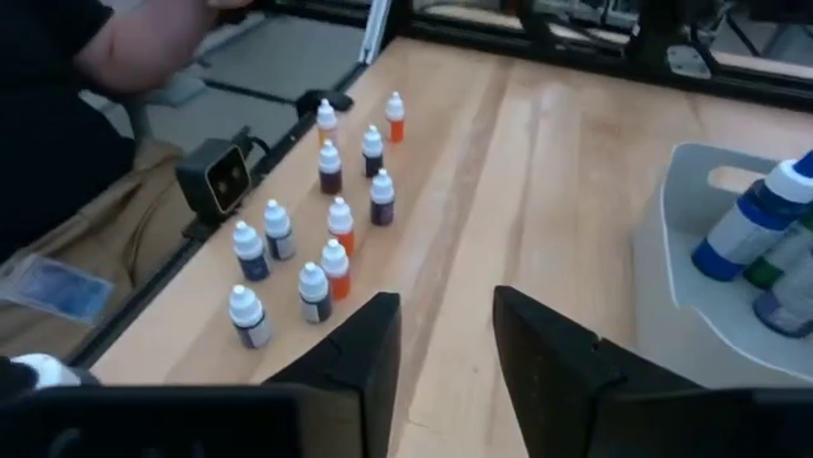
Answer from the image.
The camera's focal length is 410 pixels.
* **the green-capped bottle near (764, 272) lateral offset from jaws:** right 255 mm
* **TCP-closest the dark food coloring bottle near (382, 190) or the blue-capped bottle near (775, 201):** the dark food coloring bottle
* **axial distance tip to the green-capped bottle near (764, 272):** 179 mm
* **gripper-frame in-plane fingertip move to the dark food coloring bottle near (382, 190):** left 31 mm; down 26 mm
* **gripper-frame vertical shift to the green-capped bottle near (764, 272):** down 80 mm
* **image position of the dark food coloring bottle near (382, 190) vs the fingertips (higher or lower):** higher
